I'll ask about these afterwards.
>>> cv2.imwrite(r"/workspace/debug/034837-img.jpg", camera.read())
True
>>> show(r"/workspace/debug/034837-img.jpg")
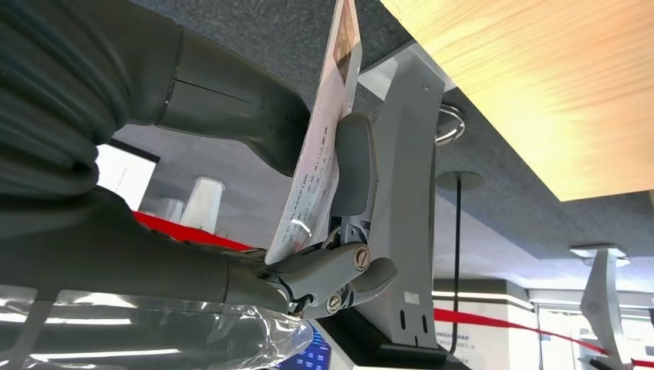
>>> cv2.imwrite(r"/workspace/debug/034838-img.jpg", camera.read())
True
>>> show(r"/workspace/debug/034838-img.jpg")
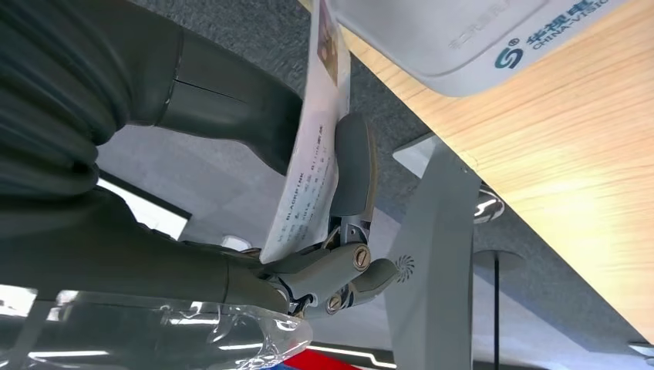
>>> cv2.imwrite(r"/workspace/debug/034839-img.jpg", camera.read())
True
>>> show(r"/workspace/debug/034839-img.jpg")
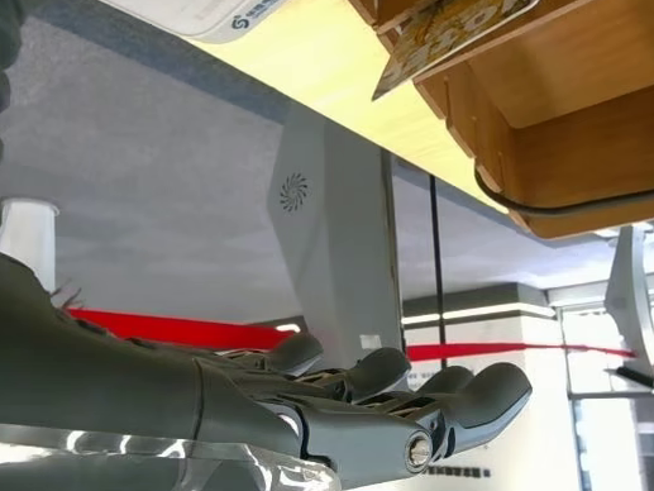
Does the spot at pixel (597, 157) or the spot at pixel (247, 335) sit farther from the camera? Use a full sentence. Of the two, the spot at pixel (597, 157) and the spot at pixel (247, 335), the farther is the spot at pixel (247, 335).
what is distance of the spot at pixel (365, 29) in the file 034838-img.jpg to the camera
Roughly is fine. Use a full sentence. The range from the camera to the spot at pixel (365, 29) in the file 034838-img.jpg is 13 cm.
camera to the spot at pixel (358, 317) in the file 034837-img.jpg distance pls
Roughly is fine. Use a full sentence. In camera coordinates, the spot at pixel (358, 317) in the file 034837-img.jpg has a depth of 92 cm.
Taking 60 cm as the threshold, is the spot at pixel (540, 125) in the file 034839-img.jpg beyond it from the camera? no
